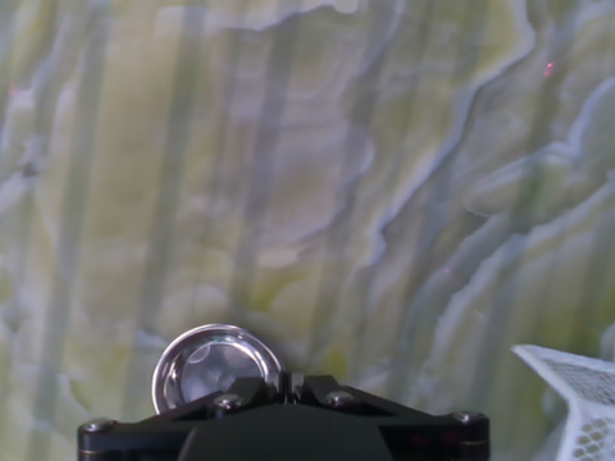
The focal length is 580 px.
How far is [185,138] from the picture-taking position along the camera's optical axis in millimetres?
256

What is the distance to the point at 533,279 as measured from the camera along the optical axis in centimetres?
27.1

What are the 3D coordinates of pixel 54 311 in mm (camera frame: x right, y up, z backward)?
(-116, -37, -264)

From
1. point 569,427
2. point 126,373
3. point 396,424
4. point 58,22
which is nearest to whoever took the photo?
point 396,424

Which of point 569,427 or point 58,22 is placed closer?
point 569,427

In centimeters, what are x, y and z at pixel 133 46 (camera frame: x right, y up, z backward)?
(-7.5, 8.0, -25.0)

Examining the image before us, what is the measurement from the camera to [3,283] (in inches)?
10.28

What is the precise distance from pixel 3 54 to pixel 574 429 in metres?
0.274

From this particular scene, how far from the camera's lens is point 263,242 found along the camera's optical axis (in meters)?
0.264

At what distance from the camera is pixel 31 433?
0.271 m

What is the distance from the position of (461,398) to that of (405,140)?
12.5 centimetres

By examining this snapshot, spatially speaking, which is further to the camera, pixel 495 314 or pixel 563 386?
pixel 495 314

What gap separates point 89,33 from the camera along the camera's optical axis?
0.248 m

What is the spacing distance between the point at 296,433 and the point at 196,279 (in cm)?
16.8

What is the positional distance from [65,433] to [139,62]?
6.87 inches

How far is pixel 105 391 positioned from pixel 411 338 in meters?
0.145

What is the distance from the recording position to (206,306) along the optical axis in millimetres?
266

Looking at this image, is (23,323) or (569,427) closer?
(569,427)

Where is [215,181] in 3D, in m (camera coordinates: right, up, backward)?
(-0.041, 0.022, -0.259)

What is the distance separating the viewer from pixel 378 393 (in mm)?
275

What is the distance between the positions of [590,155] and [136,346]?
224mm

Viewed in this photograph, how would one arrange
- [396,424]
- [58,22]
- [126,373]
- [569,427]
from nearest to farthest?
1. [396,424]
2. [569,427]
3. [58,22]
4. [126,373]

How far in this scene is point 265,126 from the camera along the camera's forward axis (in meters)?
0.257
